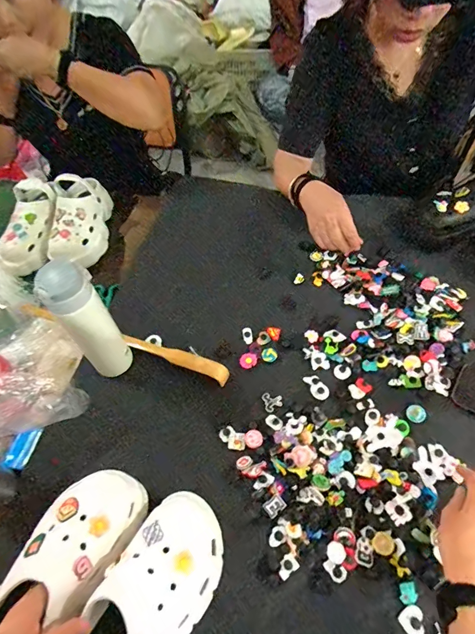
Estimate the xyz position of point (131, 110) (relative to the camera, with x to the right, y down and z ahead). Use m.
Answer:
(-0.265, -0.516, 0.957)

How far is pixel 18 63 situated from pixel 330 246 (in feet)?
2.481

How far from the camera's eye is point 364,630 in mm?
440

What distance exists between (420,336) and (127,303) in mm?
599

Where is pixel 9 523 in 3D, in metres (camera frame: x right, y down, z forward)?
(-0.344, 0.312, 0.578)

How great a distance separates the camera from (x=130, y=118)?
99.0cm

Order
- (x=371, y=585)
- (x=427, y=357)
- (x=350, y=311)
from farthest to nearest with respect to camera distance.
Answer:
(x=350, y=311) > (x=427, y=357) > (x=371, y=585)

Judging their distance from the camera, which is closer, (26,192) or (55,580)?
(55,580)

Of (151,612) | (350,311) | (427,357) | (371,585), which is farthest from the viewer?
(350,311)

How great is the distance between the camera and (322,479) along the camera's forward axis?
52.2 centimetres

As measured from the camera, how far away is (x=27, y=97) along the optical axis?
0.815m

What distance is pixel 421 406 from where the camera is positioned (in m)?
0.583

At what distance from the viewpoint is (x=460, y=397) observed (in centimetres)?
58.7

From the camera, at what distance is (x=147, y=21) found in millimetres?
1921

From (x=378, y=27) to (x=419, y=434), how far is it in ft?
2.356

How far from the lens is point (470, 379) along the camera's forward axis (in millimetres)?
600

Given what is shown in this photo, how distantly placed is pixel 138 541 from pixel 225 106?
75.99 inches

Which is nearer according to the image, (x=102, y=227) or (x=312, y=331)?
(x=312, y=331)

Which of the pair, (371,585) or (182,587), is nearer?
(182,587)

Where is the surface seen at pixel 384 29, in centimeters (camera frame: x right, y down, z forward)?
(27.1, -53.0, 70.7)

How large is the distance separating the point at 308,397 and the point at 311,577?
235 mm

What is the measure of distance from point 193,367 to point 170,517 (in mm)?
234

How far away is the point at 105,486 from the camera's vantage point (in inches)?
18.97
